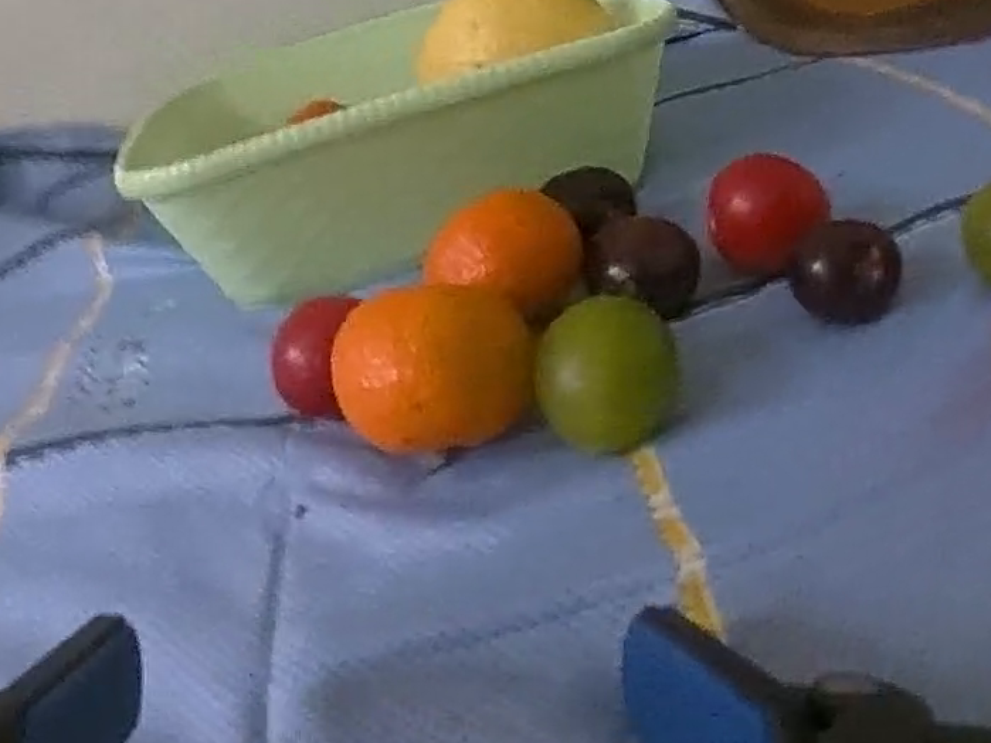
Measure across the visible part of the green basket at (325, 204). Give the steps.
Real span ≈ 14.8 cm
Edge pixels: (159, 220), (659, 53)
Span in pixels = sqrt((659 - 159)^2 + (220 - 53)^2) = 527 px
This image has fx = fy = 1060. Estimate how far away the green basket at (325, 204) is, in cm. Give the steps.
Depth = focal length * real span / span in pixels = 1060 * 14.8 / 527 = 29.8 cm
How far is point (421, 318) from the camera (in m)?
0.20
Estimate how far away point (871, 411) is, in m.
0.19
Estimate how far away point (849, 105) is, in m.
0.33
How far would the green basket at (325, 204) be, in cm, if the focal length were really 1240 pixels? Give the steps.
Depth = focal length * real span / span in pixels = 1240 * 14.8 / 527 = 34.8 cm
